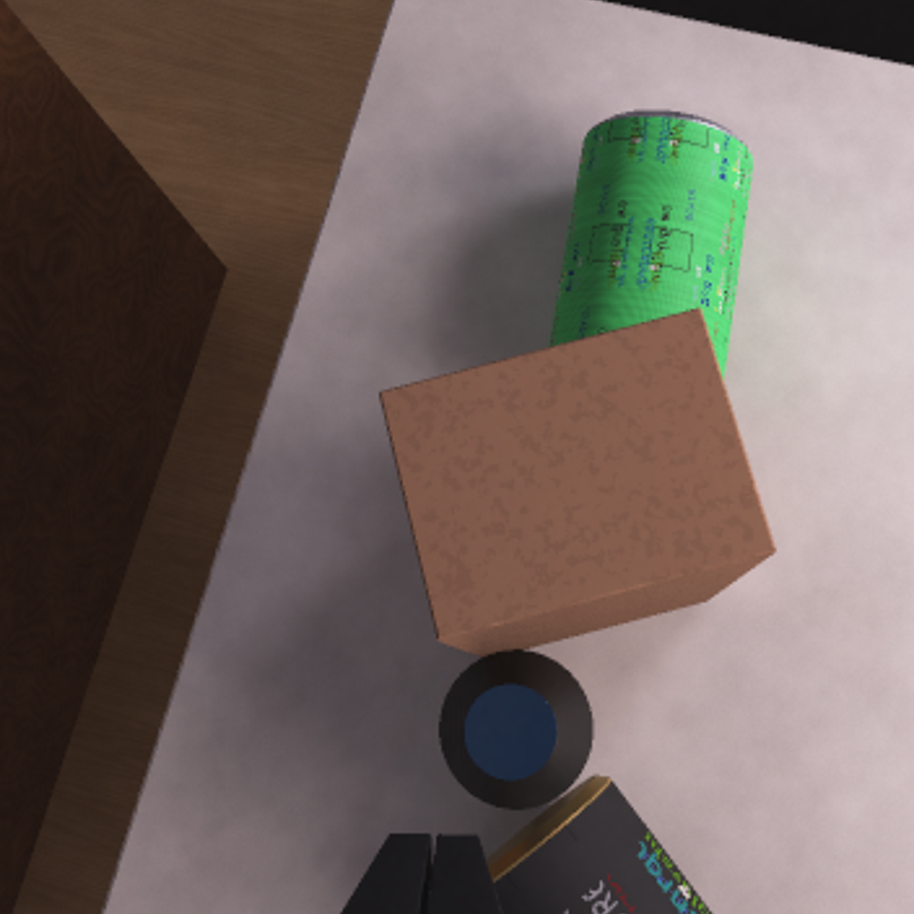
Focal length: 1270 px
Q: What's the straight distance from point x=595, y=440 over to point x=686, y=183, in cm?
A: 18.7 cm
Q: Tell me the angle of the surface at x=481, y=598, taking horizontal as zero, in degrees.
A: 0 deg
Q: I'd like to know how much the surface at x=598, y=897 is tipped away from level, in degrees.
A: 15 deg
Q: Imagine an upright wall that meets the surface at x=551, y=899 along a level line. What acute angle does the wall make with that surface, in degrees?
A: 83 deg
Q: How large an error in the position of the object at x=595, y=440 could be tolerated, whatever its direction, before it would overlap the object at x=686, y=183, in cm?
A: 1.3 cm
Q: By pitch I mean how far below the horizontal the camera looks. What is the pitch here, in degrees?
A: 78 deg
